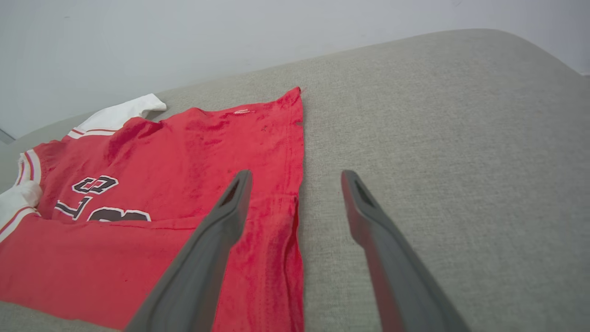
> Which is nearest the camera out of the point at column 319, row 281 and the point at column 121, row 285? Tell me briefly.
The point at column 319, row 281, it seems.
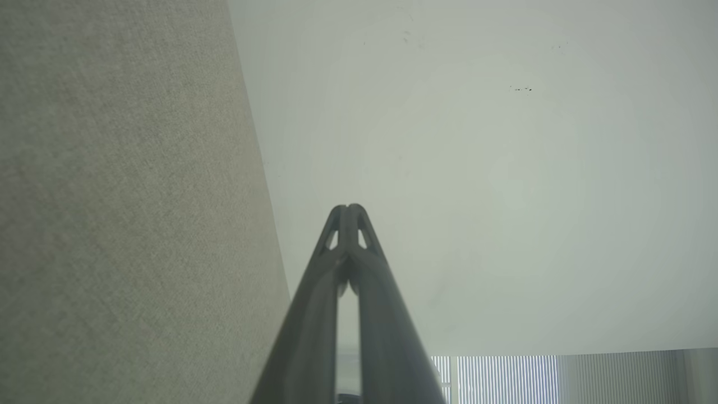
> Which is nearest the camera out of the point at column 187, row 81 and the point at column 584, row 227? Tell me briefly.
The point at column 187, row 81, it seems.
